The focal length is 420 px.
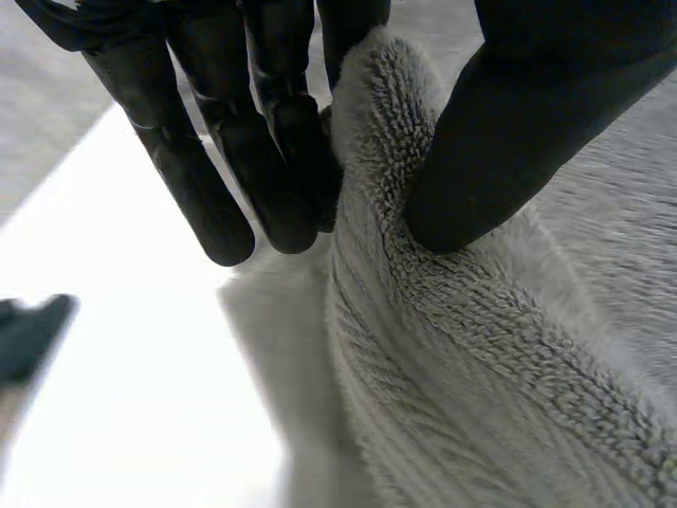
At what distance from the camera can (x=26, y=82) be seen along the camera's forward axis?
1.630ft

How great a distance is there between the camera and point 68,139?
1.774 ft

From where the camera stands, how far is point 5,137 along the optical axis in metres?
0.492

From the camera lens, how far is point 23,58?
489 millimetres

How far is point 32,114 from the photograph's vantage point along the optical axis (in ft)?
1.664

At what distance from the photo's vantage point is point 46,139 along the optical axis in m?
0.522

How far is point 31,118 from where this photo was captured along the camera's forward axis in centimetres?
50.7
